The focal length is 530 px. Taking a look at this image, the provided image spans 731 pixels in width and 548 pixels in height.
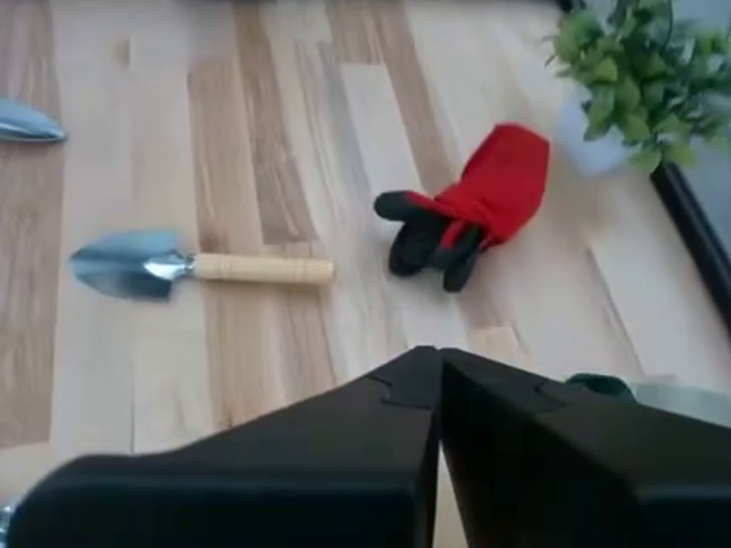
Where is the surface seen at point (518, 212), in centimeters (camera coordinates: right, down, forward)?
(10.6, -4.2, 36.5)

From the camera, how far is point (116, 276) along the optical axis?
0.351 m

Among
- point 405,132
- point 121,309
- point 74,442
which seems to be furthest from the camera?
point 405,132

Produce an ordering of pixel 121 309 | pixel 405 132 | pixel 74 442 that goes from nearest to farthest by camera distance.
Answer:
pixel 74 442, pixel 121 309, pixel 405 132

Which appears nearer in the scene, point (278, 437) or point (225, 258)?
point (278, 437)

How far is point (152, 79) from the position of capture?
1.435ft

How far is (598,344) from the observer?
1.275 ft

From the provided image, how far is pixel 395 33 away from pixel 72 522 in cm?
54.4

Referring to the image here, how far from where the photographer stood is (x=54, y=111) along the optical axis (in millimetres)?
406

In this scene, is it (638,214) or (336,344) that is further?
(638,214)

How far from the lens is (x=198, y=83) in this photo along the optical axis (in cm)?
44.4

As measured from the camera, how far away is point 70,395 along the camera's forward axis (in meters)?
0.314

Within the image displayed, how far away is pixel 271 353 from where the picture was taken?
0.346m

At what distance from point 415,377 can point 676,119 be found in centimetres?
37.3

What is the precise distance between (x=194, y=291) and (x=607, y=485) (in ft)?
1.119

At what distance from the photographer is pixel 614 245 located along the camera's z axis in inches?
17.25

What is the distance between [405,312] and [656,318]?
206mm

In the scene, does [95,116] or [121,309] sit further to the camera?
[95,116]

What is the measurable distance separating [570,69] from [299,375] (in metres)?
0.300

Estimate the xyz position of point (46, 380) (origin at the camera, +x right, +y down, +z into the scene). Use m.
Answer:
(-0.185, 0.062, 0.316)

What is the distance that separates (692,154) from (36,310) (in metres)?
0.440

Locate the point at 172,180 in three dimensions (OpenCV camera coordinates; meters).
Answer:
(-0.141, -0.068, 0.395)

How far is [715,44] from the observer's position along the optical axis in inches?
13.92
